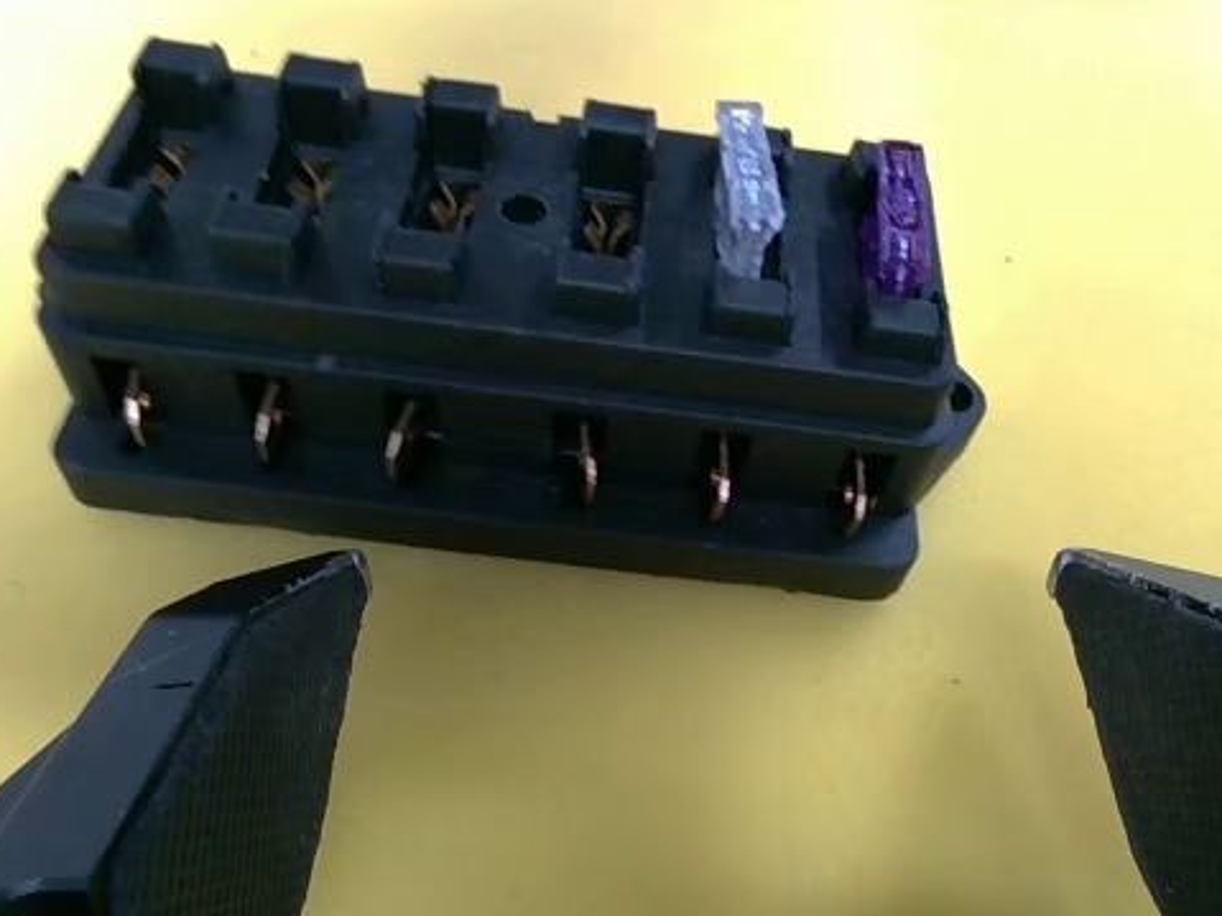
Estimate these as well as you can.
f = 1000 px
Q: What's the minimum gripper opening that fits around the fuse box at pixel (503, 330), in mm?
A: My estimate is 48 mm.
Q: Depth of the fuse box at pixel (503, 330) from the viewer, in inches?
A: I'd say 4 in.
